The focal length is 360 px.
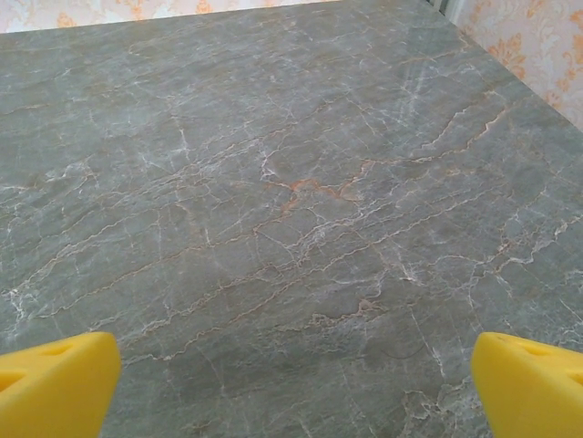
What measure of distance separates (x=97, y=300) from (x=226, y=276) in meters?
0.06

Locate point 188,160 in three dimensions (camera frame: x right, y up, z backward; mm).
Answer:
(-68, 36, -227)

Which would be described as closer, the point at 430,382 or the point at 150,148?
the point at 430,382

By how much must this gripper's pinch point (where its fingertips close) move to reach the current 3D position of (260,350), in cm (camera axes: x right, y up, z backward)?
(-1.5, -2.3, -6.0)

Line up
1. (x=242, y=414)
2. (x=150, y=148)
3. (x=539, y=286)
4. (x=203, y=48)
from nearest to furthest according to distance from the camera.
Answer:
1. (x=242, y=414)
2. (x=539, y=286)
3. (x=150, y=148)
4. (x=203, y=48)

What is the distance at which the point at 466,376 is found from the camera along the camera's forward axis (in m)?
0.15

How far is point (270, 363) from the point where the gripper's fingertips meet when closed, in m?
0.06

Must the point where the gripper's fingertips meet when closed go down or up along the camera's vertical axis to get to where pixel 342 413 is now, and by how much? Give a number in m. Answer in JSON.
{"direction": "down", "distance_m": 0.042}

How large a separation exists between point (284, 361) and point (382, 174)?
0.13 meters

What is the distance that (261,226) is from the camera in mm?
194

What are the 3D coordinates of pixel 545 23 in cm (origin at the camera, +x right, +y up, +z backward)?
(22.5, 17.3, -31.8)

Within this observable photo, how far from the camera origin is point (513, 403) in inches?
3.09

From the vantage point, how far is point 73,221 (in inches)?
7.72

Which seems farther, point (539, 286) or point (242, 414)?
point (539, 286)

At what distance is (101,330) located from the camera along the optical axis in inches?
6.28

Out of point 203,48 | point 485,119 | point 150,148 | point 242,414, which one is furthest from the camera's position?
point 203,48

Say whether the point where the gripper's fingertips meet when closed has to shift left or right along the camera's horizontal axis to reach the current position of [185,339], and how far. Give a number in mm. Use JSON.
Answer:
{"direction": "left", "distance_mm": 49}

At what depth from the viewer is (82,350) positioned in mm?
80

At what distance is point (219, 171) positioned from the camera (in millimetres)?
222

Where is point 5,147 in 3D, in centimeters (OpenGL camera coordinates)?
(-19.3, 4.6, -23.5)

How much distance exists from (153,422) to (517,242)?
0.19 m

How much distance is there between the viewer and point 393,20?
35.9 cm

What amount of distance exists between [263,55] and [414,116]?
144mm

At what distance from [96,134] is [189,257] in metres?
0.13

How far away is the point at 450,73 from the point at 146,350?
29.8 centimetres

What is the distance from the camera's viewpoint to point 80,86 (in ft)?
0.92

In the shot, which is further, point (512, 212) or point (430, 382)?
point (512, 212)
